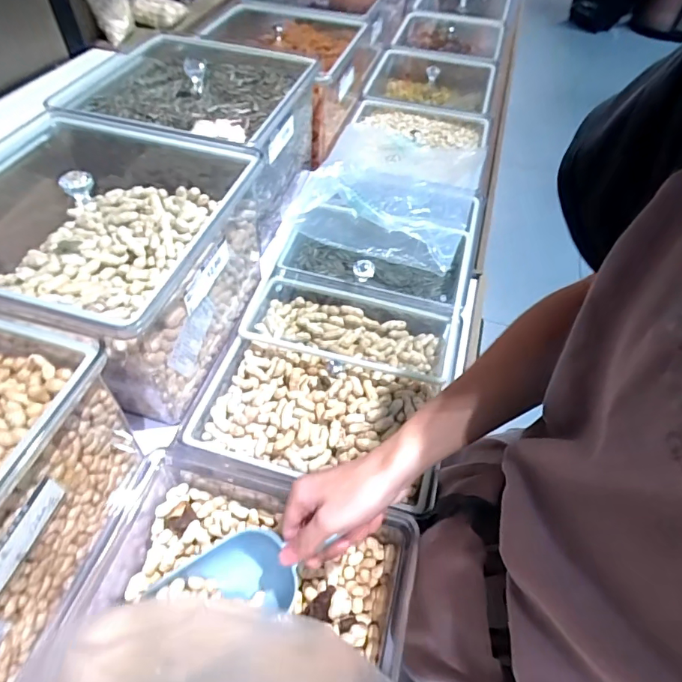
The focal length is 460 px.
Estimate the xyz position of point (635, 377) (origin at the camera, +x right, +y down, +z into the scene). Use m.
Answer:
(0.140, 0.017, 0.219)

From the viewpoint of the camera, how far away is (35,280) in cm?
50.0

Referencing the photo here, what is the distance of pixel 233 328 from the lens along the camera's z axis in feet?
2.09

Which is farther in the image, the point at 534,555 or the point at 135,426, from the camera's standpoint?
the point at 135,426

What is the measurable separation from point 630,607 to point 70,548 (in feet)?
1.41

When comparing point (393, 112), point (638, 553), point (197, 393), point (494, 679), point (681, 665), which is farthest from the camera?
point (393, 112)

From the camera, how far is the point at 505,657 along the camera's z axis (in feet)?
0.99

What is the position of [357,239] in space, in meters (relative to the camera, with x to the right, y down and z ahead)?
(0.025, -0.159, 0.724)

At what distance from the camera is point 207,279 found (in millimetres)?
511

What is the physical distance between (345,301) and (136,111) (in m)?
0.40

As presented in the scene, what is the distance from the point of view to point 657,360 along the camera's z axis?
209 millimetres

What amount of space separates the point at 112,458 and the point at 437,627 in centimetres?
33.0

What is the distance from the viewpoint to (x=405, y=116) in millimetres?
1041

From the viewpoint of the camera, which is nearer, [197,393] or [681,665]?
[681,665]

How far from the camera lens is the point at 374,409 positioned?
1.899 ft

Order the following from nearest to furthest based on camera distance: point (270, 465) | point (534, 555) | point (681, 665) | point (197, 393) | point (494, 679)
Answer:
point (681, 665)
point (534, 555)
point (494, 679)
point (270, 465)
point (197, 393)

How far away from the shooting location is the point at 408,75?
1.33 meters

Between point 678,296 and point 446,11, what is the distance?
1.61 meters

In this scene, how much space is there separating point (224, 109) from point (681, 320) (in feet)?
2.12

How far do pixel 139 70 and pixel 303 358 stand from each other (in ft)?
1.80

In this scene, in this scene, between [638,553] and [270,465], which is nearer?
[638,553]

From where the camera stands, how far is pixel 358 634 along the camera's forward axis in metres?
0.44

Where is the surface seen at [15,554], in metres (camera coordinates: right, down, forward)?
(-0.237, 0.155, 0.335)
